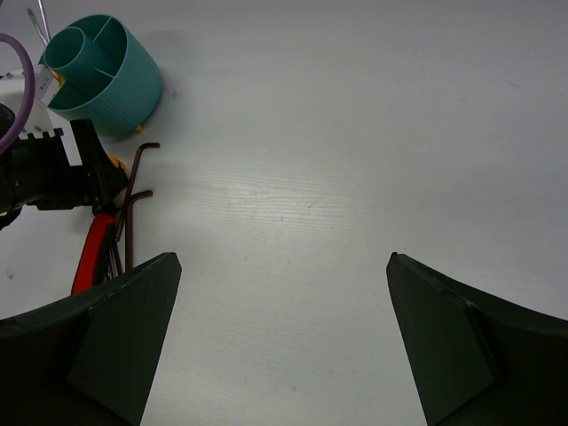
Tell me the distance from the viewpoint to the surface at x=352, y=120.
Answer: 16.8 in
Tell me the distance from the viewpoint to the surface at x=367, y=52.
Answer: 17.6 in
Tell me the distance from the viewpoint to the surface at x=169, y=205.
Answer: 18.2 in
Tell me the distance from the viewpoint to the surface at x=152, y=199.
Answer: 18.6 in
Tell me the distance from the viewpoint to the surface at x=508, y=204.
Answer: 13.9 in
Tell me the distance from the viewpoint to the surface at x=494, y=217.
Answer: 13.9 in
